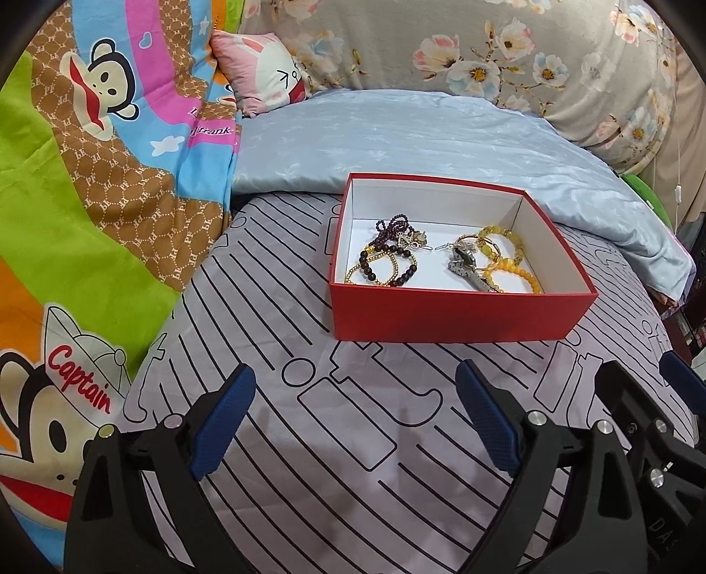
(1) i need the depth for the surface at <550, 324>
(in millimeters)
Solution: It's about 188 mm away.
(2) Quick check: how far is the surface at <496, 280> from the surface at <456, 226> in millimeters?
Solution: Approximately 99 mm.
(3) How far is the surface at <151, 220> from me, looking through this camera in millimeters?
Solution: Around 293 mm.
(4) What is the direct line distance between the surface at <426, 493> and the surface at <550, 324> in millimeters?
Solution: That's roughly 169 mm.
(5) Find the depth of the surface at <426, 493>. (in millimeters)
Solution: Close to 135 mm.
